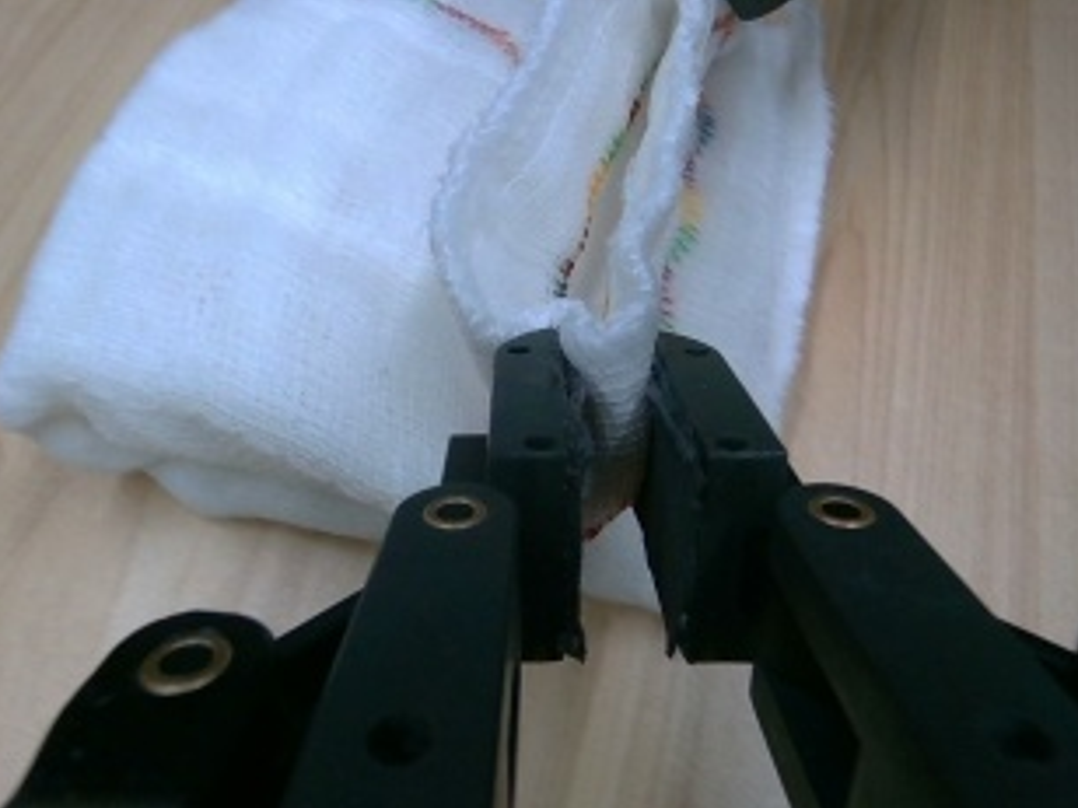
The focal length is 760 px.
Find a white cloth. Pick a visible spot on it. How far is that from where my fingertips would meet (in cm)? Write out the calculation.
Where the fingertips would meet: pixel (617, 430), depth: about 11.2 cm
White cloth: pixel (397, 180), depth: about 13.4 cm
Ahead = object depth - fingertip depth = 13.4 - 11.2 = 2.2 cm
Right of the fingertips: about -3.7 cm
Down from the fingertips: about -4.4 cm
Total distance = sqrt(ahead^2 + right^2 + down^2) = sqrt(2.2^2 + (-3.7)^2 + (-4.4)^2) = 6.2 cm
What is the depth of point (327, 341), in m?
0.122
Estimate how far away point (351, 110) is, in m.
0.143
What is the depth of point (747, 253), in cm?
15.1
